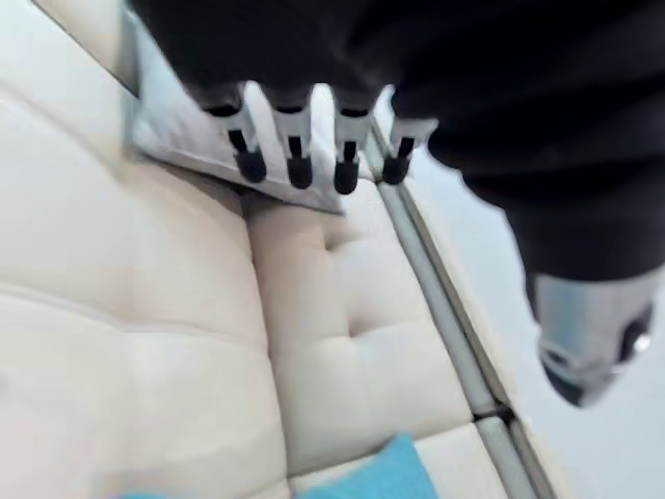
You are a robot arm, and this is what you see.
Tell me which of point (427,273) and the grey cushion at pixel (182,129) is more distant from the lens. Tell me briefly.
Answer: Point (427,273) is further away.
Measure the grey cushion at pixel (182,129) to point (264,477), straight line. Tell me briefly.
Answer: Estimated: 52.7 centimetres.
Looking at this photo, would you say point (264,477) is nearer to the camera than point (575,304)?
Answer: no
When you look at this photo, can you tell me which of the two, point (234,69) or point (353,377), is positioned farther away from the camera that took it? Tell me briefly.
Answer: Point (353,377) is deeper.
